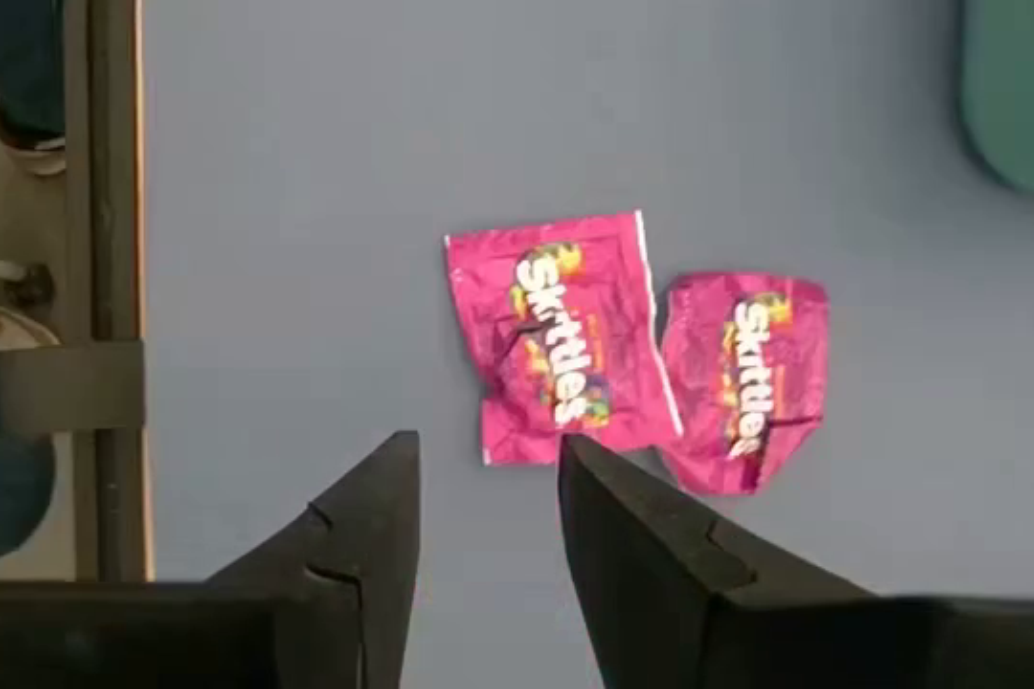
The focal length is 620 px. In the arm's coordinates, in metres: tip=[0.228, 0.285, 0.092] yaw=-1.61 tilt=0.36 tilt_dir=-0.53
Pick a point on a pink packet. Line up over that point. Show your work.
Pink packet: pixel (550, 280)
Going straight down, the gripper lands at: (421, 394)
Gap right in the image ≈ 0.043 m
Gap up in the image ≈ 0.037 m
Image right, in the arm's axes = (cos(yaw), sin(yaw)) = (cos(-1.61), sin(-1.61)) = (-0.039, -0.999)
Image up, in the arm's axes = (-sin(yaw), cos(yaw)) = (0.999, -0.039)
Move = gap right × image right + gap up × image up = 0.043 × (-0.039, -0.999) + 0.037 × (0.999, -0.039) = (0.035, -0.044) m
Goal = tip + move = (0.228, 0.285) + (0.035, -0.044) = (0.263, 0.241) m
Length of the move = √(0.035² + (-0.044)²) = 0.056 m
Lined up to begin with (within 0.02 m)? 0.056 ≥ 0.02, so no
